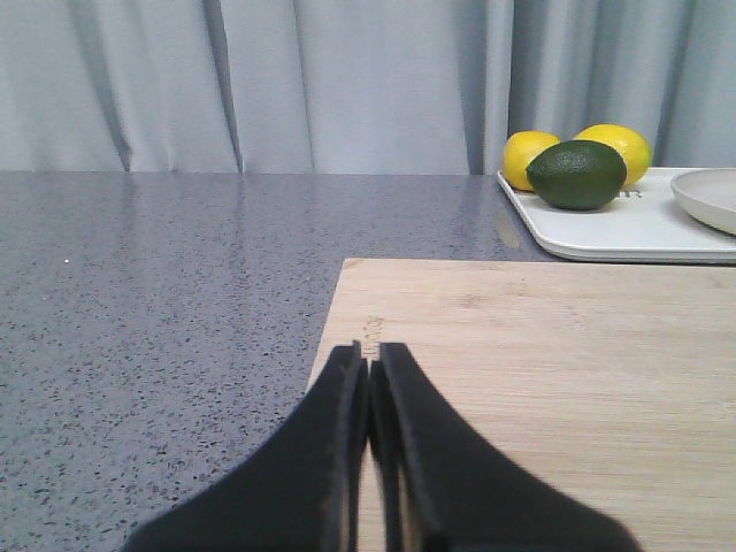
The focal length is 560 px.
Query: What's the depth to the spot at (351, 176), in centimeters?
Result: Roughly 67.5 centimeters
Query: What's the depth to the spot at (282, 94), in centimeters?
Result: Roughly 64.3 centimeters
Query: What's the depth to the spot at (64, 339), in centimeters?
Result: Roughly 31.7 centimeters
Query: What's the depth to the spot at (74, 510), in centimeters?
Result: Roughly 20.3 centimeters
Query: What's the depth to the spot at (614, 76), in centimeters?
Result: Roughly 67.3 centimeters
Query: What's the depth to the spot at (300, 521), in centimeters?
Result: Roughly 6.0 centimeters
